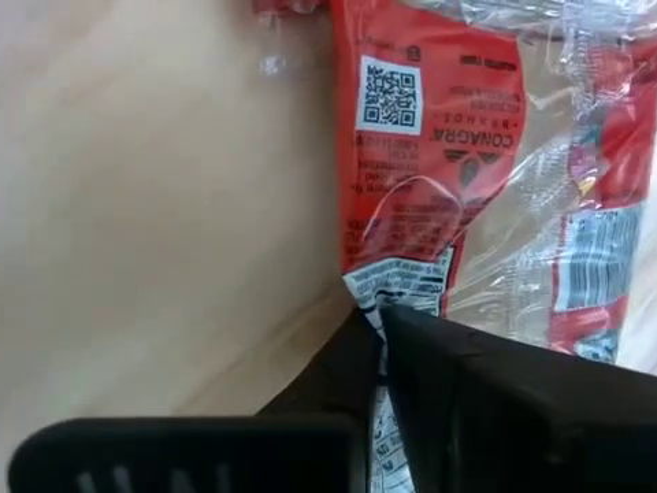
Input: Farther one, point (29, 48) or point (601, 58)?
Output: Point (601, 58)
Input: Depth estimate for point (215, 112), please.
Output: 8.0 cm
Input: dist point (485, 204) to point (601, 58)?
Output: 4.6 cm
